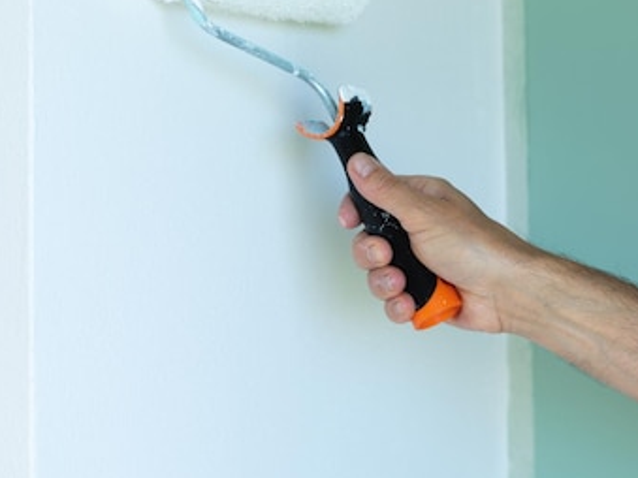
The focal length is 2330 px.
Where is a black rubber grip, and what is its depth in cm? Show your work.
Pixel: (377, 215)
Opposite edges: (345, 102), (424, 305)
Size in pixels = sqrt((424 - 345)^2 + (305 - 102)^2) = 218 px
Actual size: about 12.3 cm
Depth = focal length * actual size / size in pixels = 2330 * 12.3 / 218 = 131.5 cm
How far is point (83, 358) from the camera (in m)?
1.20
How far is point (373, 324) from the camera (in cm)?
142.5
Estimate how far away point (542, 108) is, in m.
1.57
